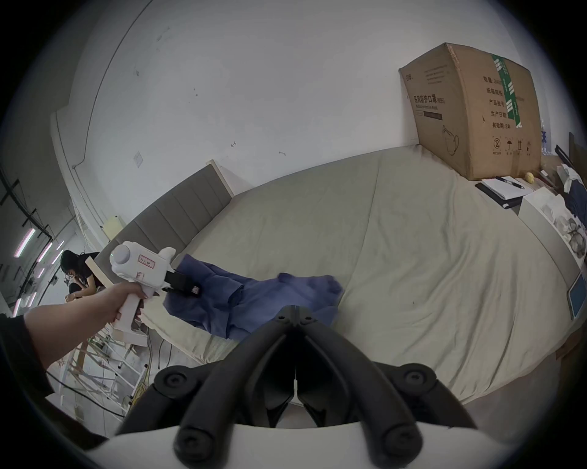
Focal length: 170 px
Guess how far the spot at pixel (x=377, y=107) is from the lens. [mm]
789
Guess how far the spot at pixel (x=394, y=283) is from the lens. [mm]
290
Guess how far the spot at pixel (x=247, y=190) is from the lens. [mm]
1433
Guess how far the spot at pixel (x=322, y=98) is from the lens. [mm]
845
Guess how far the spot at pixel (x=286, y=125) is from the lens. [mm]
1015
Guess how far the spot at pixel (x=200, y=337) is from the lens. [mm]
361
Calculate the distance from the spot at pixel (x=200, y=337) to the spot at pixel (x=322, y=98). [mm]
1282
